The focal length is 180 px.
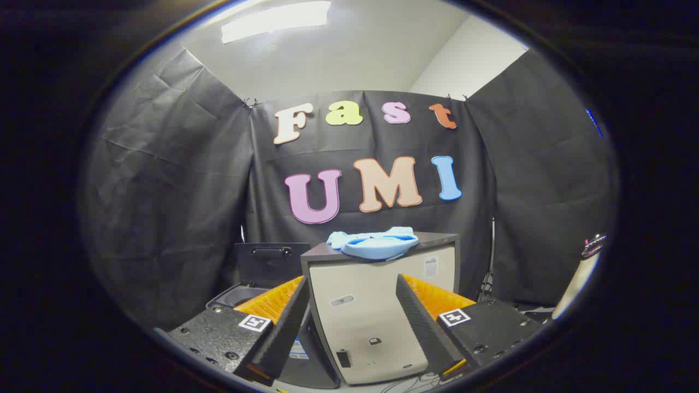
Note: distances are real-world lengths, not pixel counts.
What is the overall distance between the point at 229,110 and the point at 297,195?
79.2 cm

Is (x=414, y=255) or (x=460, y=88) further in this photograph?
(x=460, y=88)

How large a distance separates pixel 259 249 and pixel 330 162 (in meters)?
0.597

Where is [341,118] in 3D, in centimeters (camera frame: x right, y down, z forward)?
(-7.1, -58.9, 95.7)

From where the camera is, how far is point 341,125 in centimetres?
94.9

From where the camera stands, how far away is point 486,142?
36.26 inches

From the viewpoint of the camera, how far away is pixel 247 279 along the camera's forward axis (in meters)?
0.611

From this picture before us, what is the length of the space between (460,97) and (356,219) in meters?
1.463

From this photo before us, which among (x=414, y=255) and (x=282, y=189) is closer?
(x=414, y=255)

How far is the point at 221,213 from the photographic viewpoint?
0.677 m

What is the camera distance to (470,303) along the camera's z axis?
76 mm

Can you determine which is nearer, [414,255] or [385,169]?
[414,255]

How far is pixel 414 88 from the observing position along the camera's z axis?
1.690 meters

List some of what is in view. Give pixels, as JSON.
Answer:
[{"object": "dark clip", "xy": [595, 246]}]

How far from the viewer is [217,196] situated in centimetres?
67.5

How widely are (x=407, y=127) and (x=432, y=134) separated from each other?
165 millimetres

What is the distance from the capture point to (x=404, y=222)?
879mm

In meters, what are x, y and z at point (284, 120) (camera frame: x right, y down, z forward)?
(-0.433, -0.603, 0.953)
